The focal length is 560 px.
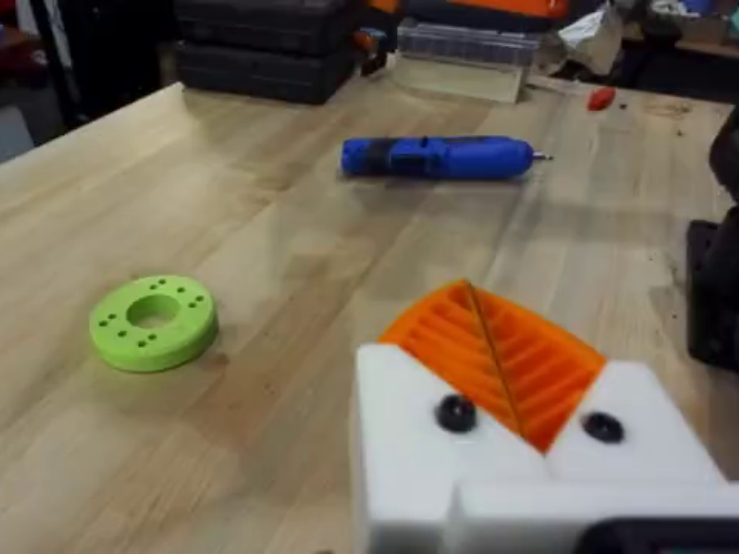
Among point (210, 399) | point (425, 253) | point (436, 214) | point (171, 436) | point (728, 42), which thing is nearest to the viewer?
point (171, 436)

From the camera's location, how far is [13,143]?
56.53 inches

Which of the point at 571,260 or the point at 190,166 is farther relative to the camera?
the point at 190,166

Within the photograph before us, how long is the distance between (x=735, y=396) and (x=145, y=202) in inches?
20.78

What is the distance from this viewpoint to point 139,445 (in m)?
0.333

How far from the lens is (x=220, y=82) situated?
2.625ft

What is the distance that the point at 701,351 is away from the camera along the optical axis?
1.375 ft

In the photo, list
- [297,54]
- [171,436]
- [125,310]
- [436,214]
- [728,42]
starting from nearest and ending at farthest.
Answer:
1. [171,436]
2. [125,310]
3. [436,214]
4. [297,54]
5. [728,42]

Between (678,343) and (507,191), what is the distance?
0.793 ft

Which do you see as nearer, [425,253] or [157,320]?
[157,320]

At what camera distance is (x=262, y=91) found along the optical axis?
79.0 centimetres

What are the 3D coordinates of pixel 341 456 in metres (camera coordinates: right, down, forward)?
(-0.017, 0.108, 0.337)

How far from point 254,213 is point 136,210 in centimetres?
11.9

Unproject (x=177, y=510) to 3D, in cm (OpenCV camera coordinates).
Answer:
(-10.6, 12.9, 30.2)

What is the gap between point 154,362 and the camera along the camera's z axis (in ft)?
1.222

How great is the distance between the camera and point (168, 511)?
30.1 centimetres

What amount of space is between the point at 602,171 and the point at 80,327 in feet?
1.857

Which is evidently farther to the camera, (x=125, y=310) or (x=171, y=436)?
(x=125, y=310)

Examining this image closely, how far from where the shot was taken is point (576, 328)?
1.454 ft

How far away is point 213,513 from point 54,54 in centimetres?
260.8

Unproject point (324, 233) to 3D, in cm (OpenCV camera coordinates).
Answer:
(-4.3, -4.2, 52.9)

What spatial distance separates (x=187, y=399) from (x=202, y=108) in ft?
1.716

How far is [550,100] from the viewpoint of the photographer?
837 mm
